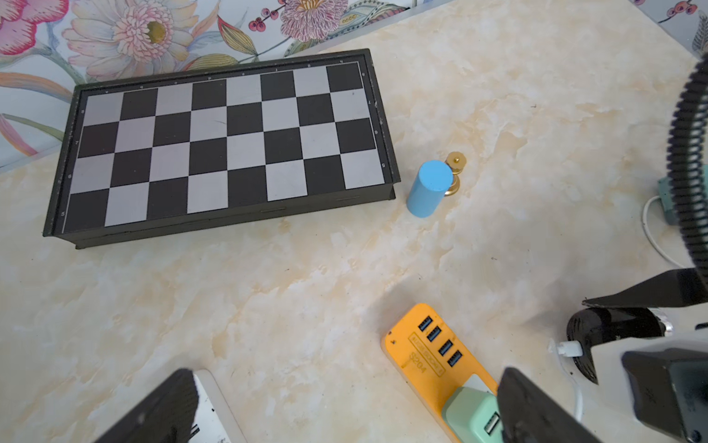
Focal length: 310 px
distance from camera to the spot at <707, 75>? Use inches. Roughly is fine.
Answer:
approx. 4 inches
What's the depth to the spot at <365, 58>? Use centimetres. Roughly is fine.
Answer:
approx. 34 centimetres
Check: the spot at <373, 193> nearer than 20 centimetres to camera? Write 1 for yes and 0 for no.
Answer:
0
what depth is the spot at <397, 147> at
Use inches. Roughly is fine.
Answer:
approx. 14 inches
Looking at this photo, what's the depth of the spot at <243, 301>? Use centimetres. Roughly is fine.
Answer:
approx. 29 centimetres
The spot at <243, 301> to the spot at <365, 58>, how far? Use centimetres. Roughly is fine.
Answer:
approx. 27 centimetres
